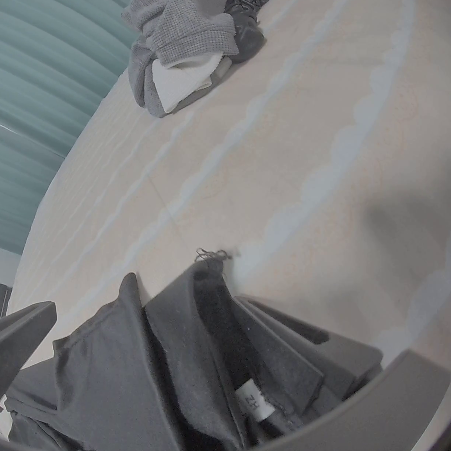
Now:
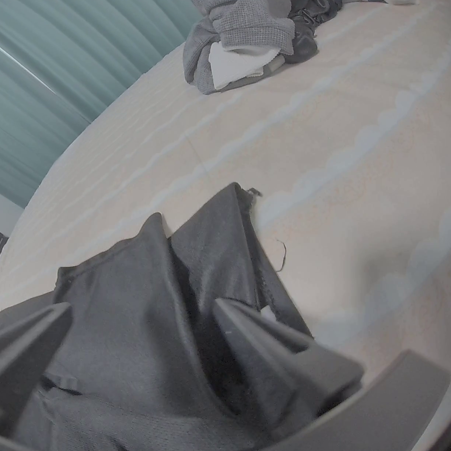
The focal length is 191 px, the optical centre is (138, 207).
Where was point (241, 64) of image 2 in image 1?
[186, 79]
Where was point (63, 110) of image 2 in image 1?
[36, 151]
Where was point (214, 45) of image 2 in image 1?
[155, 63]
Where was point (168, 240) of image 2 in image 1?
[144, 310]
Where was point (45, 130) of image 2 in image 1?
[23, 175]
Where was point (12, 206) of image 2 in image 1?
[9, 255]
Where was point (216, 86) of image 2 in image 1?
[166, 109]
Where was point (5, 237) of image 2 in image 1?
[9, 289]
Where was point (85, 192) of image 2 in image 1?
[67, 243]
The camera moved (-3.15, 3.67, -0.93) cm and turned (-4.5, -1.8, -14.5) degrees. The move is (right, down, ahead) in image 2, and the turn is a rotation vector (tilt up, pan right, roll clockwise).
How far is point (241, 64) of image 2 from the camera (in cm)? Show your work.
Same point in image 1: (186, 79)
Lens distortion: too large to triangulate
Depth: about 18.2 cm
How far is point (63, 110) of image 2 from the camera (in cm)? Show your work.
Same point in image 1: (36, 151)
Lens distortion: too large to triangulate
Depth: about 142.2 cm
